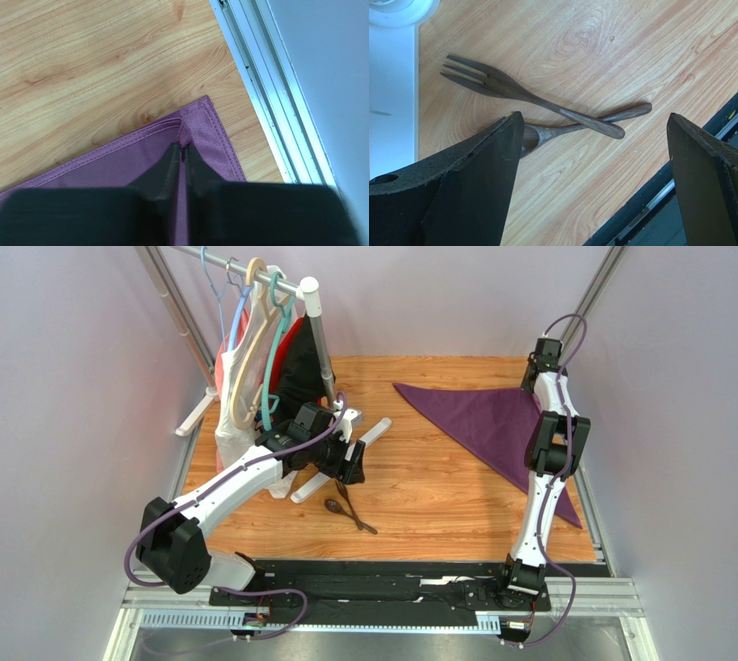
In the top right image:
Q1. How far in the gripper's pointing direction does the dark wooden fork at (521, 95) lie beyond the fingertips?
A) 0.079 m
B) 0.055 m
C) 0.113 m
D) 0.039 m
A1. A)

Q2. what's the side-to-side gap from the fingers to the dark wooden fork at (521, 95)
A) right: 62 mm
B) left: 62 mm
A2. B)

